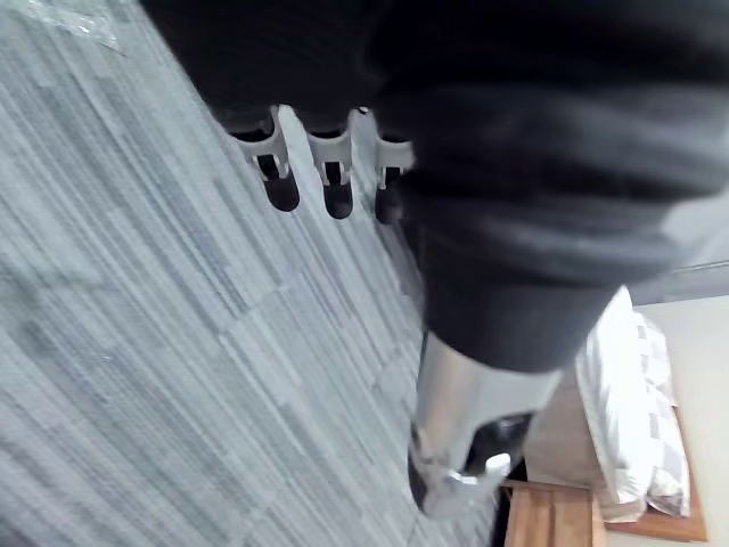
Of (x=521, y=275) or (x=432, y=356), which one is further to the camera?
(x=432, y=356)

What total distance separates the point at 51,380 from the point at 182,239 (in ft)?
0.928

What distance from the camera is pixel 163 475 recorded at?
0.556 metres

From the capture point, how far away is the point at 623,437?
128.2 centimetres

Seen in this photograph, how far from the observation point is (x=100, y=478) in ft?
1.608

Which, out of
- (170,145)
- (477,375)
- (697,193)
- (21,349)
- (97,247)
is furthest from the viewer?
(170,145)

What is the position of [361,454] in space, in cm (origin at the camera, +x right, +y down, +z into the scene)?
(-3.3, 47.4, 95.8)

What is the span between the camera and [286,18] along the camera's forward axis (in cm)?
5.1

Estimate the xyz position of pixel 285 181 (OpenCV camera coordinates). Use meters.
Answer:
(-0.043, -0.049, 0.166)

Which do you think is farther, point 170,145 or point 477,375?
point 170,145

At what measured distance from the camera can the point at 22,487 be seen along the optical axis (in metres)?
0.421

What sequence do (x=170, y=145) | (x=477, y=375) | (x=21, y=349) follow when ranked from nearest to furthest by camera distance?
(x=477, y=375) < (x=21, y=349) < (x=170, y=145)

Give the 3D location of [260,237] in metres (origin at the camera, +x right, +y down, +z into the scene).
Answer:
(-0.255, -0.103, 0.777)

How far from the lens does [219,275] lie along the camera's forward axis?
0.683 m

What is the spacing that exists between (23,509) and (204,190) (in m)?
0.543

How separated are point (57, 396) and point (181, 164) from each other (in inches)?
16.71

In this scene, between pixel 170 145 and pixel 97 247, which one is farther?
pixel 170 145

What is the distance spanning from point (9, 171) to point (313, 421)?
700 mm

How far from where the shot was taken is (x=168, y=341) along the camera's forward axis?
1.937 feet

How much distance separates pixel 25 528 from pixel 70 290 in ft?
1.001

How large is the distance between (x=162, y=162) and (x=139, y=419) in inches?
17.24

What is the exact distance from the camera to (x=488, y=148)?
0.046 meters

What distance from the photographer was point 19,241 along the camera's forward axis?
454 millimetres
